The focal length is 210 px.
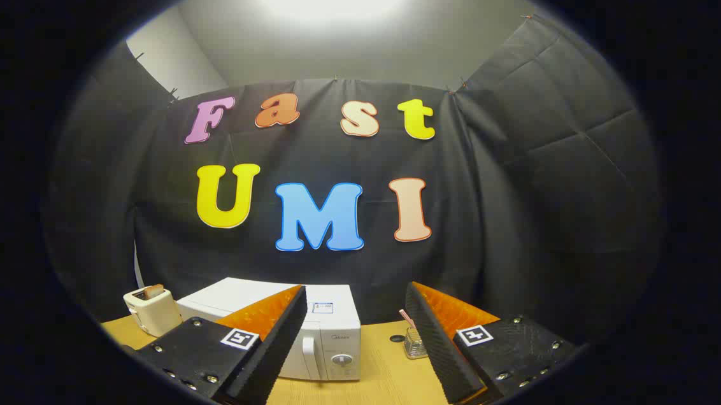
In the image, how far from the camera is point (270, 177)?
806mm

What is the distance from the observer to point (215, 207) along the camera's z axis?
74.4cm

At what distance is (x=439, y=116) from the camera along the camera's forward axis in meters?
0.945

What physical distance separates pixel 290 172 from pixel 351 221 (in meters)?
0.341

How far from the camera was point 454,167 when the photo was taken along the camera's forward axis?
0.838m

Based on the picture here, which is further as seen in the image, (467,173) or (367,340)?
(467,173)

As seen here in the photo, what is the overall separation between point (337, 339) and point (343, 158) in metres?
0.744

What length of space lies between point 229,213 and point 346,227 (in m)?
0.497

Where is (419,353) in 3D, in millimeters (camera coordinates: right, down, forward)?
(164, 470, 404)

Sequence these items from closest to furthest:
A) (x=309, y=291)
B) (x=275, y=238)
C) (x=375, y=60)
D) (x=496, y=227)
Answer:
(x=309, y=291) → (x=496, y=227) → (x=275, y=238) → (x=375, y=60)

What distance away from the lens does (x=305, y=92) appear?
0.918 m

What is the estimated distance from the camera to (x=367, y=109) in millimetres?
924

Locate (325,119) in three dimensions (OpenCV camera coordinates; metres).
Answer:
(-0.161, -0.441, 0.885)

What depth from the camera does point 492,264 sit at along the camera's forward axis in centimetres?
61.7

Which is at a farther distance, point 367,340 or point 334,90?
point 334,90

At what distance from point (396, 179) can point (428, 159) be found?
0.199m

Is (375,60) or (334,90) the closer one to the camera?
(334,90)

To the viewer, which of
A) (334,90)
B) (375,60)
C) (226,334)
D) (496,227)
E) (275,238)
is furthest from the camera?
(375,60)

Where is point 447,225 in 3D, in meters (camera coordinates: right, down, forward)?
(0.361, 0.109, 0.809)

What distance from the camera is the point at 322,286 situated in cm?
54.7

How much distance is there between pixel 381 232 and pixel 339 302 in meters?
0.419

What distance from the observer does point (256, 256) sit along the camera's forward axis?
73.0 centimetres

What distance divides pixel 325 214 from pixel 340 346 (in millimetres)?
572
